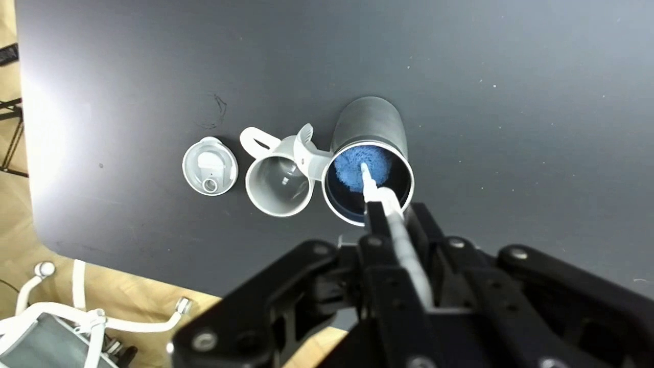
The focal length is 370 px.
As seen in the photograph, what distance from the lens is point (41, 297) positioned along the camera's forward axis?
1.707 m

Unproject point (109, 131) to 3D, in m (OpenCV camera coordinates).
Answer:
(-0.351, -0.087, 0.600)

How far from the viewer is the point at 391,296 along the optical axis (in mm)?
92

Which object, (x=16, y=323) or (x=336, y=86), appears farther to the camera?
(x=16, y=323)

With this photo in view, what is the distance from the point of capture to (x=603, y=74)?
499 millimetres

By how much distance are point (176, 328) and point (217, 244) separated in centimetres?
125.2

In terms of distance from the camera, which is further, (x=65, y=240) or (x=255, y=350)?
(x=65, y=240)

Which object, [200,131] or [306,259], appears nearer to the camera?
[306,259]

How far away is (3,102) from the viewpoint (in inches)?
56.45

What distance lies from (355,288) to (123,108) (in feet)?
1.919

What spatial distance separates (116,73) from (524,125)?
0.604 meters

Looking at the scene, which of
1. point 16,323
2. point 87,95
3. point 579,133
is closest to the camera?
point 579,133

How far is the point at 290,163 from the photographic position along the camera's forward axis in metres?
0.557

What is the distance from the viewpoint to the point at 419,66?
51.7 cm

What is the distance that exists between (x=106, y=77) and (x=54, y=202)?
26.1 cm

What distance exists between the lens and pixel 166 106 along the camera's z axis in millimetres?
575

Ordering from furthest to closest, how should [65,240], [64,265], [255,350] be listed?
1. [64,265]
2. [65,240]
3. [255,350]

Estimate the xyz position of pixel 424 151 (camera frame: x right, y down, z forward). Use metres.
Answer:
(0.143, -0.051, 0.561)

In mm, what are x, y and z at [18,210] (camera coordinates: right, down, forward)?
(-1300, 102, 1573)

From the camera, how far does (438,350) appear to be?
7.3cm

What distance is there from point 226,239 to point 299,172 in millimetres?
198

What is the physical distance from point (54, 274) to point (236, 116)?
5.295ft

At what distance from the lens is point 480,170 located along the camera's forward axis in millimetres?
563
